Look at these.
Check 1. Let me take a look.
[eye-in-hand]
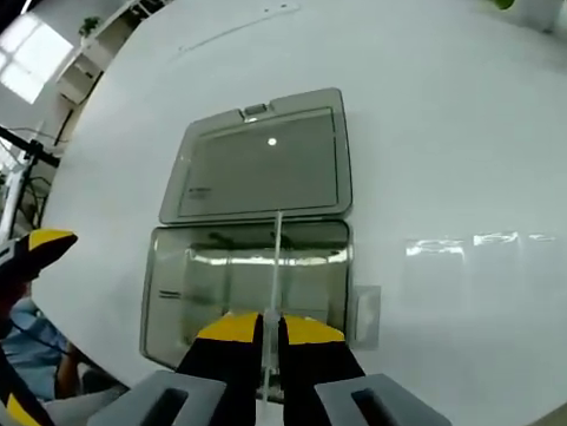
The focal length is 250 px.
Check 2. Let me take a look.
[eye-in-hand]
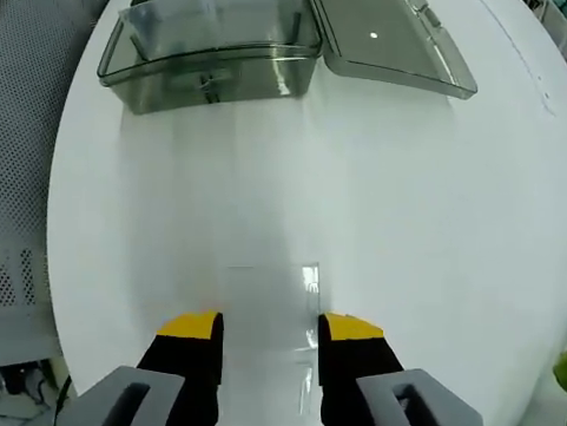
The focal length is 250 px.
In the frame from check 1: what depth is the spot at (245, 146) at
Looks like 22.0 cm.
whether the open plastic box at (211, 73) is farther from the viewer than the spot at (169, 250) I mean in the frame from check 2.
No.
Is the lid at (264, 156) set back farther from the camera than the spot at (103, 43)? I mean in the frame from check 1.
No.
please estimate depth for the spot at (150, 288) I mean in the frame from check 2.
The camera is 12.0 cm from the spot at (150, 288).
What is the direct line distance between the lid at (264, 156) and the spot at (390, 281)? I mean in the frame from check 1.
Somewhere around 14.3 cm.
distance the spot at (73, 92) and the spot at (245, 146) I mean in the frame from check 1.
Roughly 494.9 cm in a straight line.
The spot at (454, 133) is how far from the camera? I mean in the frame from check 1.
The spot at (454, 133) sits about 17.4 cm away.
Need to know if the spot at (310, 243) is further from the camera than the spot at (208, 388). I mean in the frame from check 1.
Yes.
